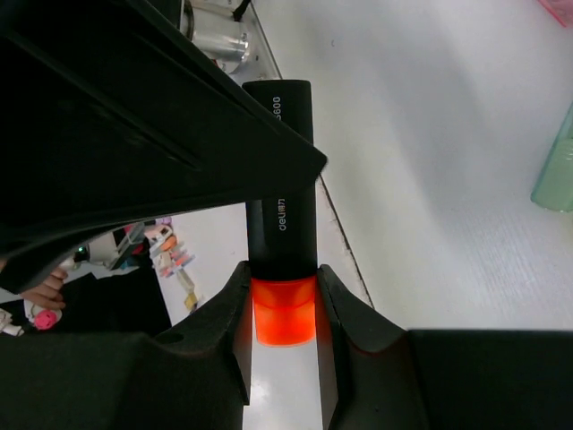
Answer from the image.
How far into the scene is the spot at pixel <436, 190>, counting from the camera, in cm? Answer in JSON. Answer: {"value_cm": 31.1}
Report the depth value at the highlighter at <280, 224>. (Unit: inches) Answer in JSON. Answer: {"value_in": 5.2}
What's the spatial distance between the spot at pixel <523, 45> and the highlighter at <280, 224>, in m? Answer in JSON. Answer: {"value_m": 0.239}
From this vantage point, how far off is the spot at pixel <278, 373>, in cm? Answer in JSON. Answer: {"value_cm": 53.4}
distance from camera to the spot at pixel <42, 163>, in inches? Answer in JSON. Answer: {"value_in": 3.4}
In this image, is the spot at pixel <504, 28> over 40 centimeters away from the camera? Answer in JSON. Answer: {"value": false}
